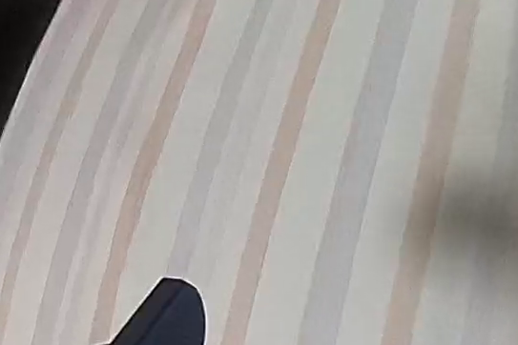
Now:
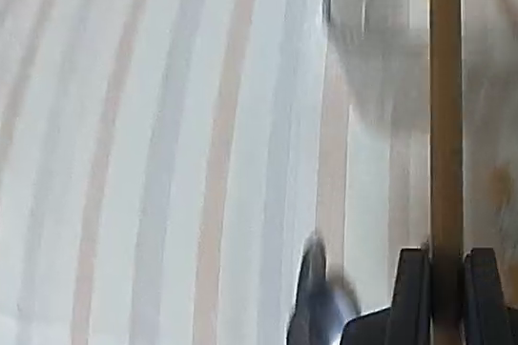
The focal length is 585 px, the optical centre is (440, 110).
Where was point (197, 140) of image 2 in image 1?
[381, 253]
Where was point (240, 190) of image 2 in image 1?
[431, 325]
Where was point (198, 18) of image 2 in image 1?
[391, 90]
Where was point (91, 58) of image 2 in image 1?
[249, 119]
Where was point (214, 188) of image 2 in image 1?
[397, 317]
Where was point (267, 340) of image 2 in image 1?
out of view
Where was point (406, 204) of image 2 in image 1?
out of view
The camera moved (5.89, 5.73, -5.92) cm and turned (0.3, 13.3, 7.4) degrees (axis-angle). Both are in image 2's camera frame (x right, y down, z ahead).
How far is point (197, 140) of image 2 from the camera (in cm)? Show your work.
In image 1: (381, 253)
Lens distortion: too large to triangulate
Depth ≈ 31.1 cm
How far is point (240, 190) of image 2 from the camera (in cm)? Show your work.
In image 1: (431, 325)
Lens distortion: too large to triangulate
Depth ≈ 30.0 cm
